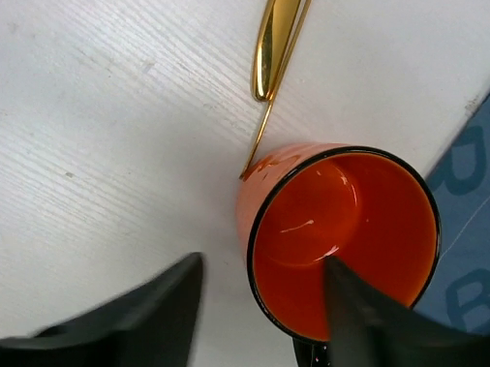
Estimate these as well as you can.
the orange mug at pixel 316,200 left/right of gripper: Right
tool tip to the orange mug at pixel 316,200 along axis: 75 mm
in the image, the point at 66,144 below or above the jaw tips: Above
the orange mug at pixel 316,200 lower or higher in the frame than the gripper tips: Higher
